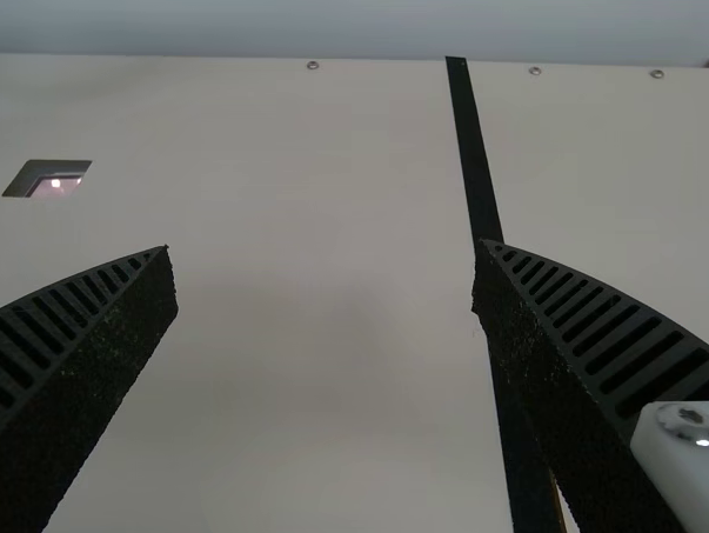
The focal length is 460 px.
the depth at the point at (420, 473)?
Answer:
approx. 26.5 cm
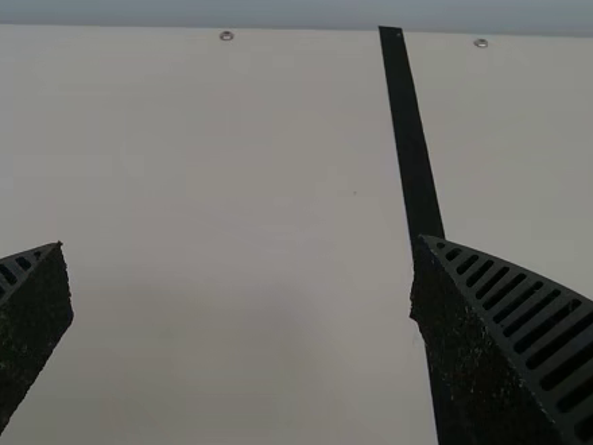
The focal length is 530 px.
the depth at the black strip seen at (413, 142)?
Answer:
approx. 44.9 cm
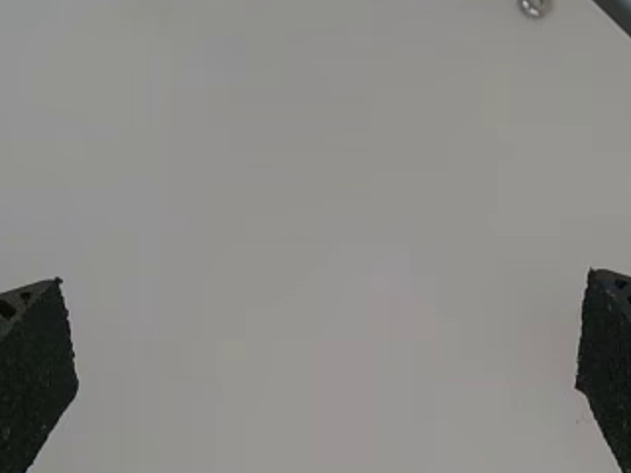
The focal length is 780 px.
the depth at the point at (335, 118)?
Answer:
approx. 30.3 cm
